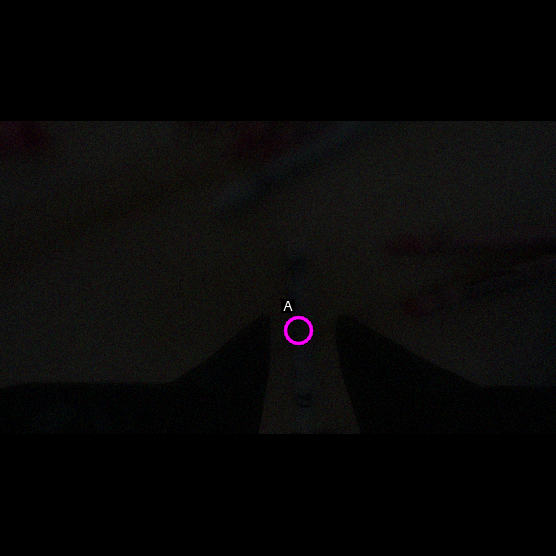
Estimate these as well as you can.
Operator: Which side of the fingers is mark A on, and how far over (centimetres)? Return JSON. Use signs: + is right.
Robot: {"right_cm": -0.2}
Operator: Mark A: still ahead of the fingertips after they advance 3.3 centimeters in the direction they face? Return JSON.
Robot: {"result": false}
